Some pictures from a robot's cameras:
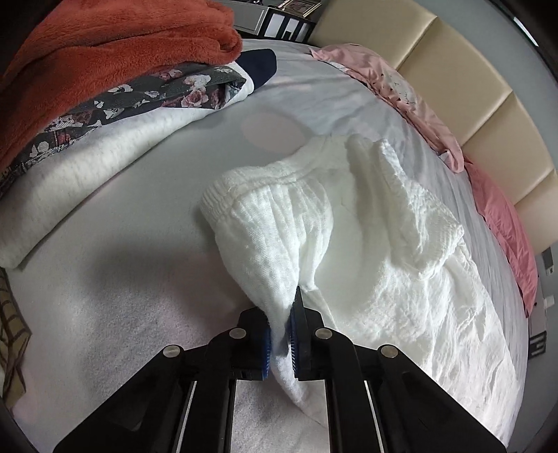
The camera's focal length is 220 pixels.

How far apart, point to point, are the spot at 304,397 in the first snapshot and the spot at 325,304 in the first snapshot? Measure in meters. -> 0.058 m
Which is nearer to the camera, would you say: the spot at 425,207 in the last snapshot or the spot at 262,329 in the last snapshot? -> the spot at 262,329 in the last snapshot
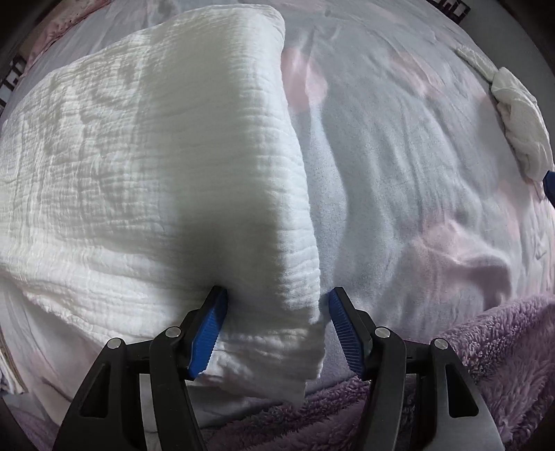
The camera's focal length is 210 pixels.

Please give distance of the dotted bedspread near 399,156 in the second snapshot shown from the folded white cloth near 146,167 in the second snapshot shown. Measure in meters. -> 0.158 m
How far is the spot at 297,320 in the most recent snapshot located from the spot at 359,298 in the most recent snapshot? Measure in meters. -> 0.043 m
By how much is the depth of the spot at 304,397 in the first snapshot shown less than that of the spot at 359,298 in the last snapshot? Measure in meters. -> 0.022 m
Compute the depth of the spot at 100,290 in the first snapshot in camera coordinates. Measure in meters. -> 0.085 m
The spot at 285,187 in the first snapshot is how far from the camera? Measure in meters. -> 0.115 m
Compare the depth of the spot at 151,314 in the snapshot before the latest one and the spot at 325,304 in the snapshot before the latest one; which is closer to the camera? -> the spot at 151,314 in the snapshot before the latest one
